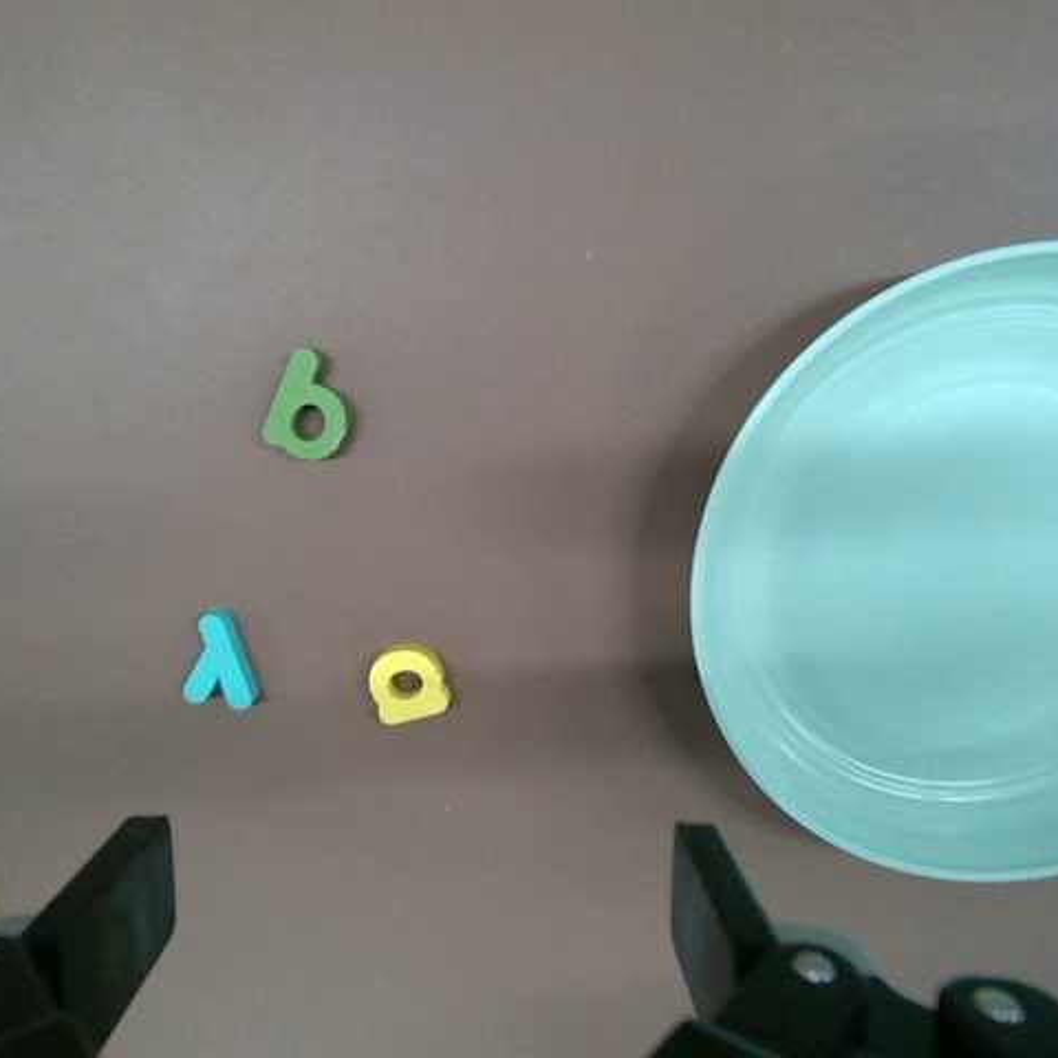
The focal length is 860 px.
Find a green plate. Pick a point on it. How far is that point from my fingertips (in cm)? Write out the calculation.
Where the fingertips would meet: pixel (429, 843), depth ≈ 16.4 cm
Green plate: pixel (968, 560), depth ≈ 27.4 cm
Ahead = object depth - fingertip depth = 27.4 - 16.4 = 11.0 cm
Right of the fingertips ≈ 16.7 cm
Down from the fingertips ≈ -5.1 cm
Total distance = √(ahead² + right² + down²) = √(11.0² + 16.7² + (-5.1)²) = 20.6 cm
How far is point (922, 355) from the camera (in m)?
0.26
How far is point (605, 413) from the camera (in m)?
0.27
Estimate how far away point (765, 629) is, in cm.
27.8
